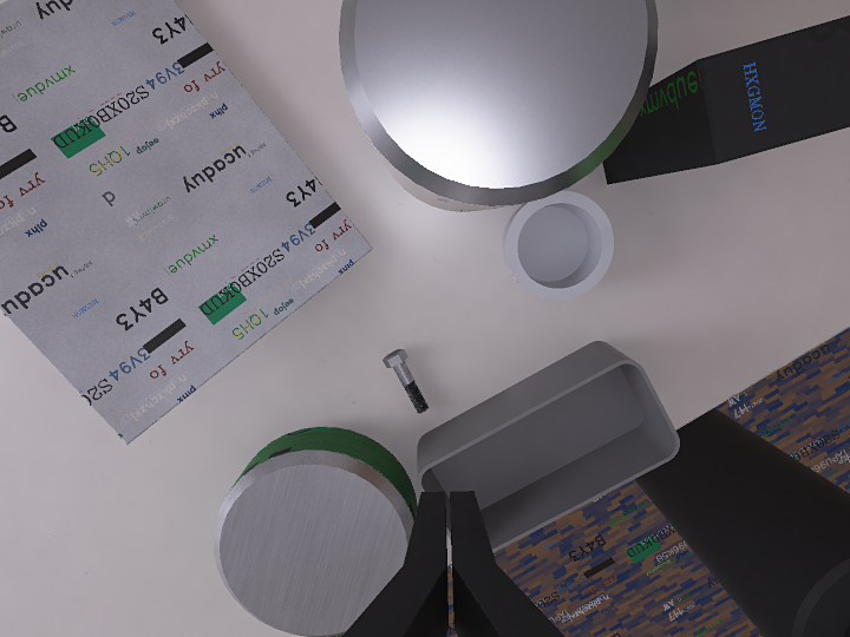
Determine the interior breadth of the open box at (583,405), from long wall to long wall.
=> 4 cm
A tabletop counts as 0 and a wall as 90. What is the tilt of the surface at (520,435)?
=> 0 deg
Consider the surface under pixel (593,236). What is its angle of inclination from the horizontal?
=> 86 deg
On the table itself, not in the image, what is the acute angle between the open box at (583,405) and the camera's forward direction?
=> 64 deg
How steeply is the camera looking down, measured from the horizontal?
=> 80 deg
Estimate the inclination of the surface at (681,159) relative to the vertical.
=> 0 deg
